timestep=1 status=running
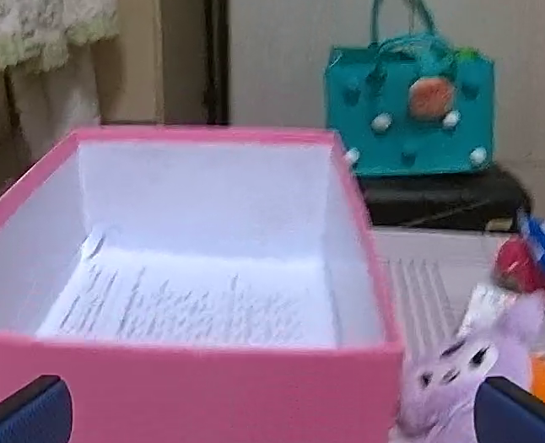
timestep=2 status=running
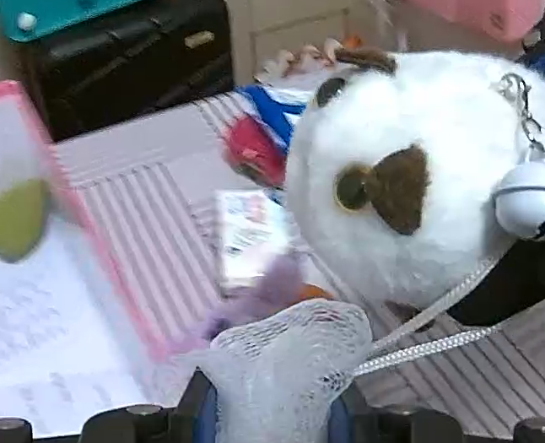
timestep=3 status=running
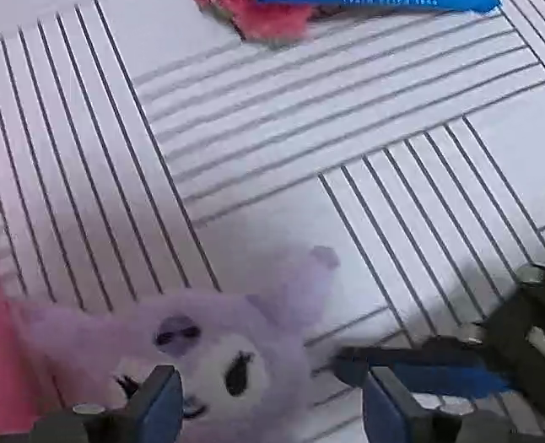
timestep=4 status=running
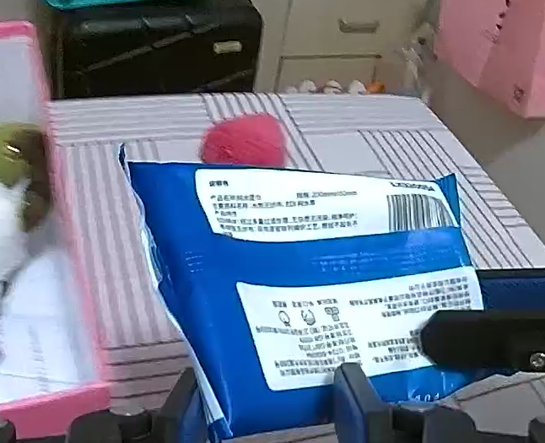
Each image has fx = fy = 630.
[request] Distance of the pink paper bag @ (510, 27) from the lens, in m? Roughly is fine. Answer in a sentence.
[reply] As far as I can tell, the pink paper bag @ (510, 27) is 1.03m from the camera.
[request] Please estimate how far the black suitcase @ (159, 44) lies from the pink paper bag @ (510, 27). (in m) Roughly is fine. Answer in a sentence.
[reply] The distance from the black suitcase @ (159, 44) to the pink paper bag @ (510, 27) is 0.61m.
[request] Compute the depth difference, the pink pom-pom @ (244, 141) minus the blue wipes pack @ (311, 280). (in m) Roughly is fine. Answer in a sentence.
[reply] The range offset of the pink pom-pom @ (244, 141) beyond the blue wipes pack @ (311, 280) is 0.27m.
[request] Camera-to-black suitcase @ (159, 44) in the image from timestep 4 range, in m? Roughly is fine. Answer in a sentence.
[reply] The image puts the black suitcase @ (159, 44) in the image from timestep 4 at a depth of 0.98m.
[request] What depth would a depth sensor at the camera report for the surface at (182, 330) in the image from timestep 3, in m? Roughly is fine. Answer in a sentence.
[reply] The distance between the lens and the surface at (182, 330) in the image from timestep 3 is 0.19m.
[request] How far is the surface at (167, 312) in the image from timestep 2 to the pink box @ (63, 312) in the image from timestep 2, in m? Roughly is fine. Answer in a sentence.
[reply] Taking depth into account, the surface at (167, 312) in the image from timestep 2 and the pink box @ (63, 312) in the image from timestep 2 are 0.06m apart.
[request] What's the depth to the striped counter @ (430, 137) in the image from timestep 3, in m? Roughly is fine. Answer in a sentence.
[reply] Seen from the camera, the striped counter @ (430, 137) in the image from timestep 3 lies at a depth of 0.26m.
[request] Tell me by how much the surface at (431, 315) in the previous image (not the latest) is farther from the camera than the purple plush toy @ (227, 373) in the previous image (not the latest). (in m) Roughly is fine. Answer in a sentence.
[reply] How much farther the surface at (431, 315) in the previous image (not the latest) is than the purple plush toy @ (227, 373) in the previous image (not the latest) from the camera: 0.04m.
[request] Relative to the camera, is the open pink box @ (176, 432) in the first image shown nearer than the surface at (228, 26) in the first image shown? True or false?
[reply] True
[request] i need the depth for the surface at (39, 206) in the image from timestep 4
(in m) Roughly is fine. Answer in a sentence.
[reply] The surface at (39, 206) in the image from timestep 4 lies at roughly 0.33m from the camera.
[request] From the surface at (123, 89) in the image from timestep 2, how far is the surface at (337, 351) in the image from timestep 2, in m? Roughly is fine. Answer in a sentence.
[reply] The real-world distance between the surface at (123, 89) in the image from timestep 2 and the surface at (337, 351) in the image from timestep 2 is approximately 0.92m.
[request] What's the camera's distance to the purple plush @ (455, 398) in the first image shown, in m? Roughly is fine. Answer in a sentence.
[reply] The depth at the purple plush @ (455, 398) in the first image shown is 0.29m.
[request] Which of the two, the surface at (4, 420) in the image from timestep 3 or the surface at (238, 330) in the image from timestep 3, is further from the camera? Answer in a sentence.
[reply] Of the surface at (4, 420) in the image from timestep 3 and the surface at (238, 330) in the image from timestep 3, the more distant from the viewpoint is the surface at (238, 330) in the image from timestep 3.
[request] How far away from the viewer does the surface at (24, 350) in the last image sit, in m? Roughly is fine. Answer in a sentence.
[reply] The surface at (24, 350) in the last image has a depth from the camera of 0.32m.
